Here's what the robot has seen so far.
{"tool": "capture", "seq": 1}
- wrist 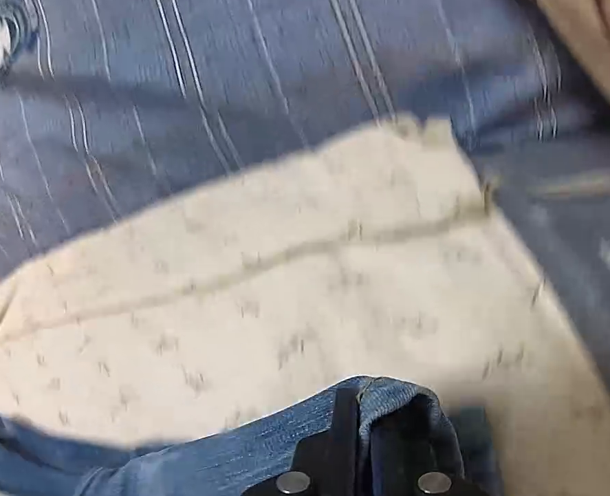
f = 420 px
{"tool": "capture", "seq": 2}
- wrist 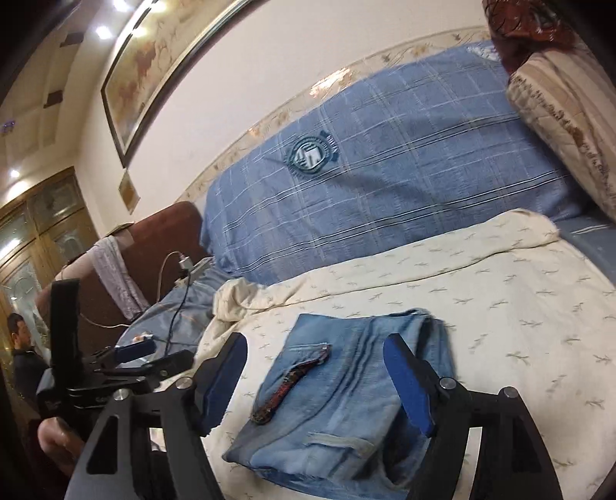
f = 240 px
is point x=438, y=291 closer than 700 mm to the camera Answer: Yep
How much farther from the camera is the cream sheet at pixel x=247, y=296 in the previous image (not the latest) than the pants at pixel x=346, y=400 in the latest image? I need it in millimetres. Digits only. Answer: 89
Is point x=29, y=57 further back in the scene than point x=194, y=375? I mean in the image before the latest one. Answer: Yep
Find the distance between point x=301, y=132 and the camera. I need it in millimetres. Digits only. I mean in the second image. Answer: 574
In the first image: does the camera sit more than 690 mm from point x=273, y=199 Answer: Nope
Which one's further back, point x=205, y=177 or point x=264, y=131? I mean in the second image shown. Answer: point x=205, y=177
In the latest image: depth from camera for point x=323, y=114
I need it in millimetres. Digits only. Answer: 537
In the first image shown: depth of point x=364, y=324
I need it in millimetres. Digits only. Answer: 227
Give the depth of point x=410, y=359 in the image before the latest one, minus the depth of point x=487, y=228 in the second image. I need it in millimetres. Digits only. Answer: -134
